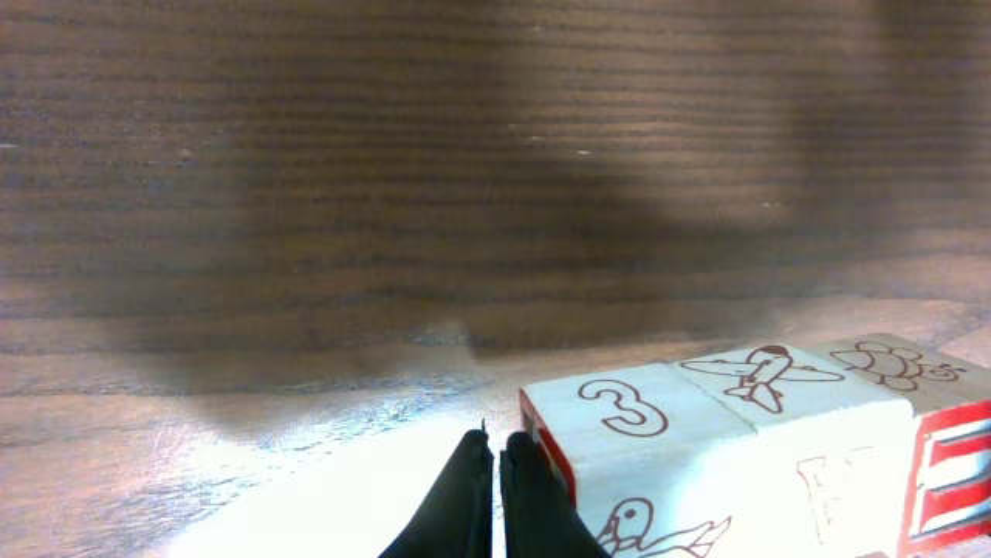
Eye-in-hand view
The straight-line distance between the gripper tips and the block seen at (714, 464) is 39 mm.
